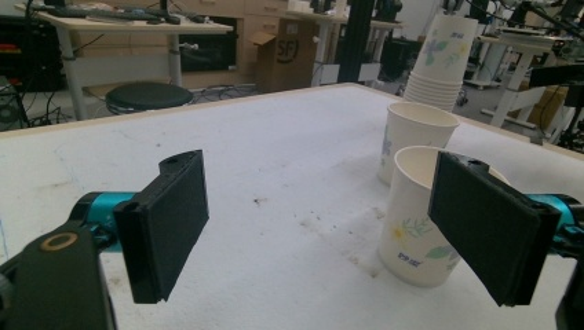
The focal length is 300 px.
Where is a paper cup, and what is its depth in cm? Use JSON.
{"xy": [419, 256], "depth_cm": 19.7}
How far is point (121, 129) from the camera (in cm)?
37.5
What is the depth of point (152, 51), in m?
1.968
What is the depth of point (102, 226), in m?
0.071
